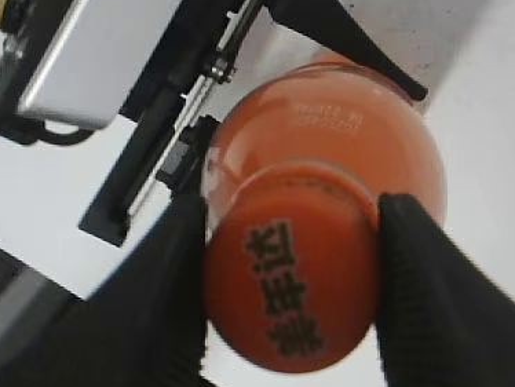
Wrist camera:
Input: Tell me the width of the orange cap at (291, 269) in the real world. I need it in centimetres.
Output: 2.7 cm.
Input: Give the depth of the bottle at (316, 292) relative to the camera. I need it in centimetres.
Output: 10.2 cm.
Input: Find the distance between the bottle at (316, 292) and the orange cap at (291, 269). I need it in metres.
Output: 0.005 m.
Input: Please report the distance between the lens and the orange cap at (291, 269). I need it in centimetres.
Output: 10.2 cm.
